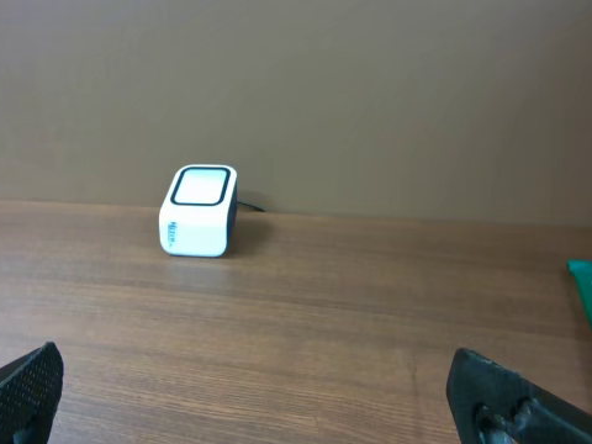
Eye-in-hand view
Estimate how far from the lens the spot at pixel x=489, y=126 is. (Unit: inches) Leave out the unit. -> 22.0
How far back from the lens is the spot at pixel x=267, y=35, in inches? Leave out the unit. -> 20.9
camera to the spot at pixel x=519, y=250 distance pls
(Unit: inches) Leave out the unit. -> 21.5
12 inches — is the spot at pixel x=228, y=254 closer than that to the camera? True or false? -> False.
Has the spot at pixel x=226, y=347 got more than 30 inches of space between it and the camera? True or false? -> False.
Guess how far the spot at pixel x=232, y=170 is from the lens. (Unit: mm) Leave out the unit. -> 561
